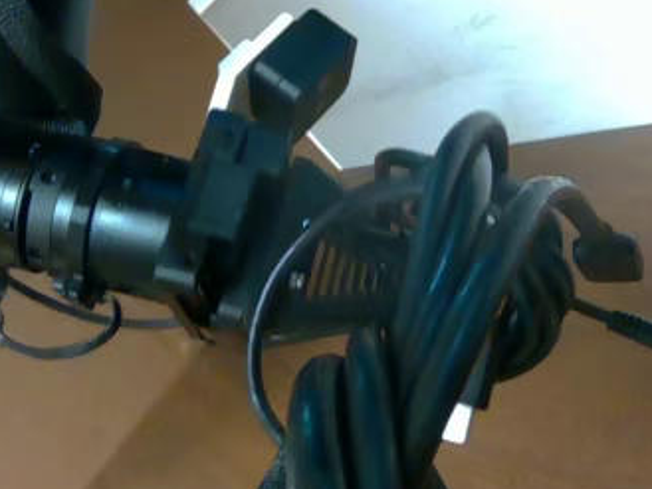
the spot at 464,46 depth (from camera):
732 mm
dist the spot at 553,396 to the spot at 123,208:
390 mm
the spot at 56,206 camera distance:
224 mm
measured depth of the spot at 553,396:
495 mm
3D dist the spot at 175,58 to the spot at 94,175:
876 mm
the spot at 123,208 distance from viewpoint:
224 mm
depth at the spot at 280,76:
251 mm
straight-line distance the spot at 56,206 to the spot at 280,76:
94 mm
